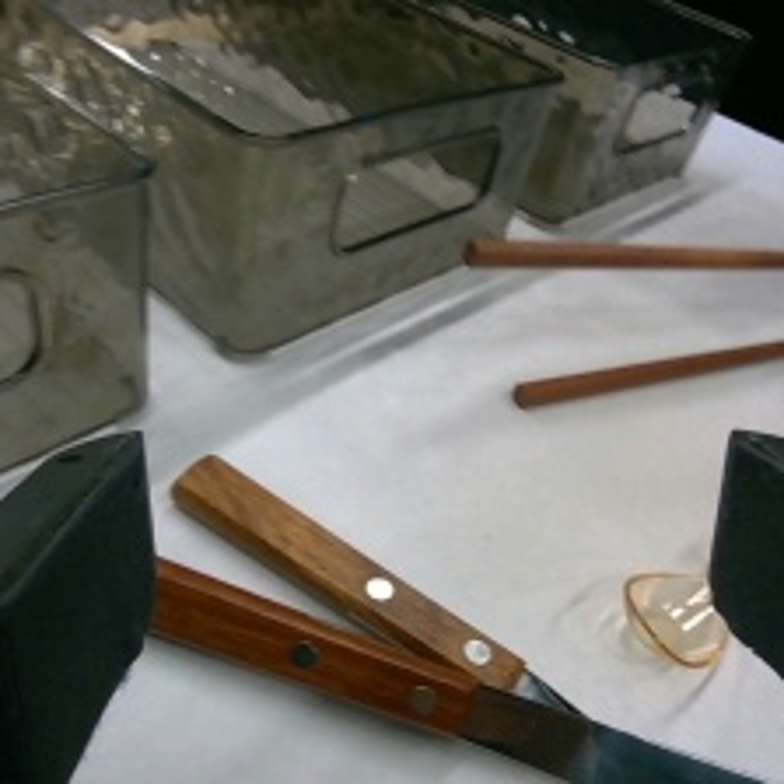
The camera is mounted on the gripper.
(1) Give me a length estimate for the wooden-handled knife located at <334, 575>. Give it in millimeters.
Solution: about 95 mm
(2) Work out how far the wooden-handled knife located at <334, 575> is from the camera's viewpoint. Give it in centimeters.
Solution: about 18.2 cm
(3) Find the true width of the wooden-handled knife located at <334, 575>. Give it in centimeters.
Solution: about 1.4 cm
